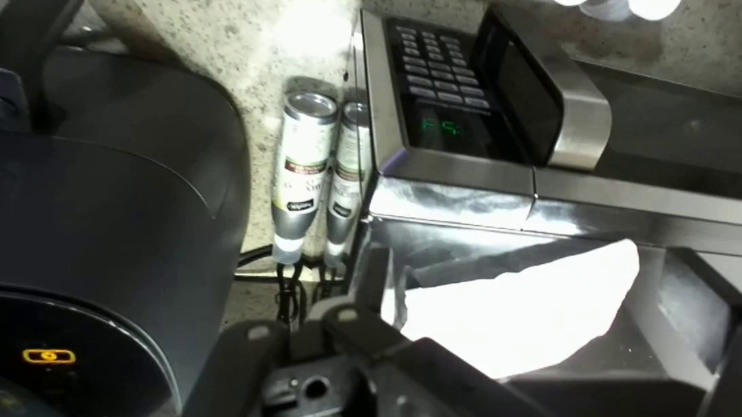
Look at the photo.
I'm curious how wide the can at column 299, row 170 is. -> ~5.4 centimetres
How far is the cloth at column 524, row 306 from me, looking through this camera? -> ~33.4 centimetres
